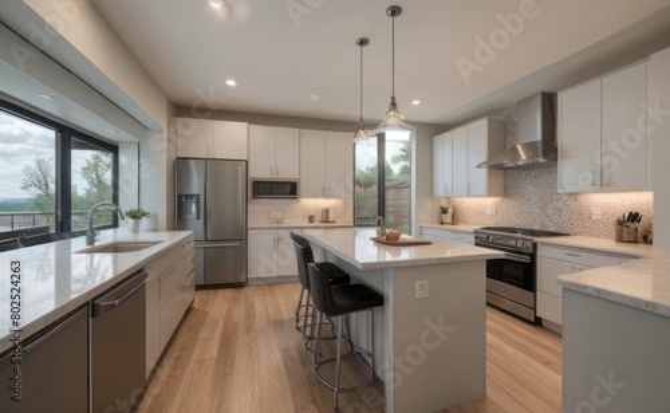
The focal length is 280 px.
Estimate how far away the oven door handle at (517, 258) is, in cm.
313.3
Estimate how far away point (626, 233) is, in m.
2.685
